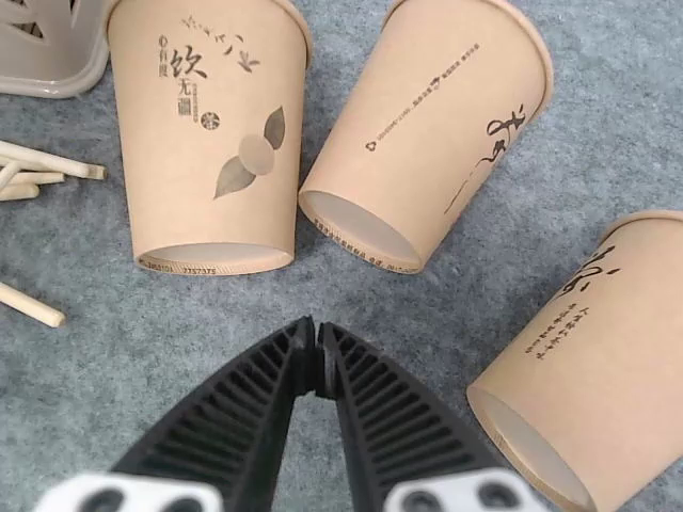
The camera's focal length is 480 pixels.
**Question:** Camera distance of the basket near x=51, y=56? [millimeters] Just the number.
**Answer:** 189

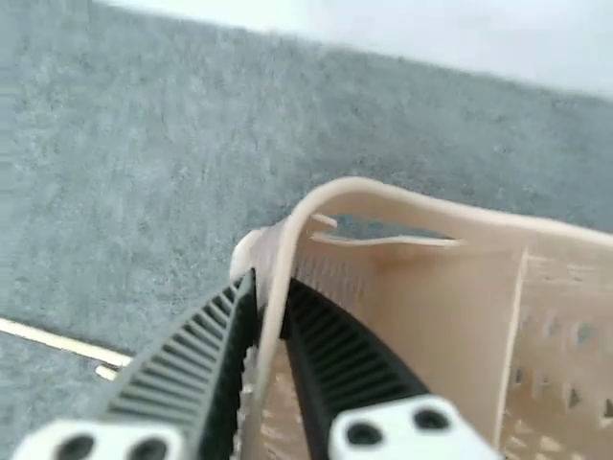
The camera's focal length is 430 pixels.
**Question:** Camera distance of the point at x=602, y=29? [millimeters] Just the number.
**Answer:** 292

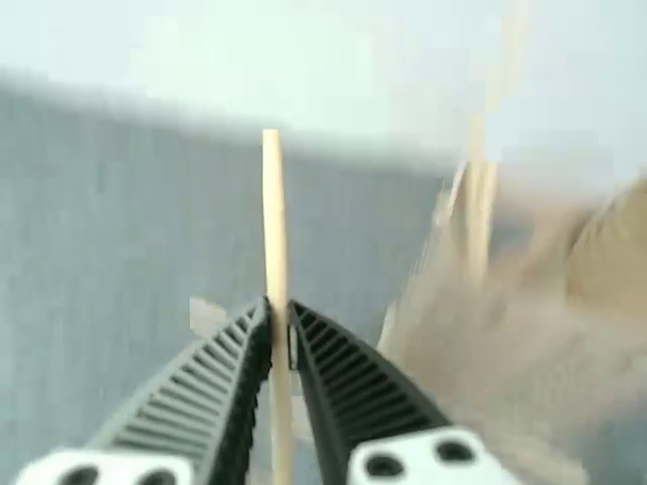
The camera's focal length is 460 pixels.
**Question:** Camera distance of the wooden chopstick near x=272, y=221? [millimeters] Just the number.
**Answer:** 139

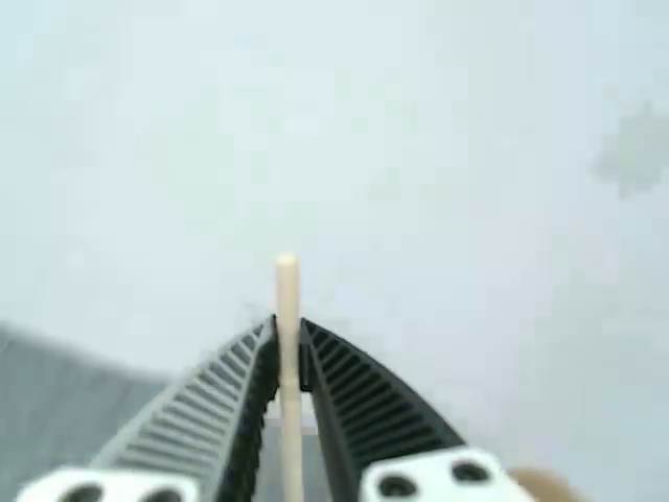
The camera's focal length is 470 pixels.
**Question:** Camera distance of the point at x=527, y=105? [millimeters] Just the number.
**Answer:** 336

